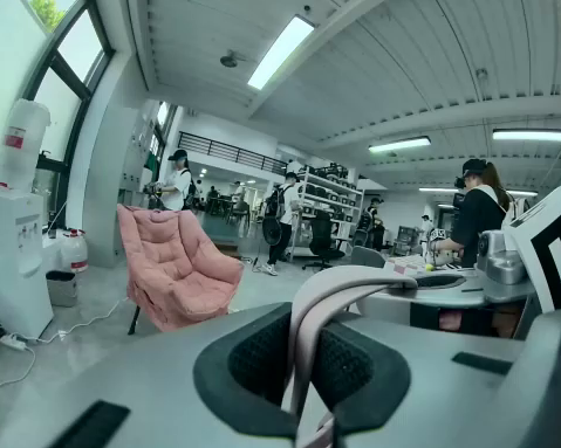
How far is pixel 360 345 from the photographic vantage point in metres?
0.062

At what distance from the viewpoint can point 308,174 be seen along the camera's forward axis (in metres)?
3.565

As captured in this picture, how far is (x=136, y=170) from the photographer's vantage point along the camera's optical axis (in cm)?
203.7

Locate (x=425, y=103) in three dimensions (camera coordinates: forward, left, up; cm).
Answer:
(177.9, -208.0, 175.4)

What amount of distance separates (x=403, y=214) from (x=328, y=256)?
306.0cm

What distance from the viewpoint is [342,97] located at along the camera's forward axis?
2303mm

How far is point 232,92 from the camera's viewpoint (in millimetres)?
2689

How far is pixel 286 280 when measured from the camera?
2.675 m

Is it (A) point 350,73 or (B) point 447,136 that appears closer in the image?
(A) point 350,73

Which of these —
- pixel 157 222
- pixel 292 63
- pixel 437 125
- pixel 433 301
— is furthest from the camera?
pixel 437 125

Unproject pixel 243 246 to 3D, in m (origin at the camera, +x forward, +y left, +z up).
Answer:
(3.889, 0.827, -0.491)

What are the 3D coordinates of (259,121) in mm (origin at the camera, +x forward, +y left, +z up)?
(3353, 461, 2124)

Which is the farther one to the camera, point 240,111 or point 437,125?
point 240,111

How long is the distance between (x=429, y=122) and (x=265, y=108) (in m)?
2.912

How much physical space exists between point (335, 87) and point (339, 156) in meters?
2.370

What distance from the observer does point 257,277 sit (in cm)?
258.9

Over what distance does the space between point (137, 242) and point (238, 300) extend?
124.7 cm

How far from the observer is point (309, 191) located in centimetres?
374.8

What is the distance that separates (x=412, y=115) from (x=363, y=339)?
11.330 feet

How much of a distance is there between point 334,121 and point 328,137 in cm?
75.4

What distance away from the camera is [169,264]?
1164 mm

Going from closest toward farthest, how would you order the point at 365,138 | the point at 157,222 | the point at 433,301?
the point at 433,301
the point at 157,222
the point at 365,138

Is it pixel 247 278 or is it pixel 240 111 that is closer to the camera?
pixel 247 278
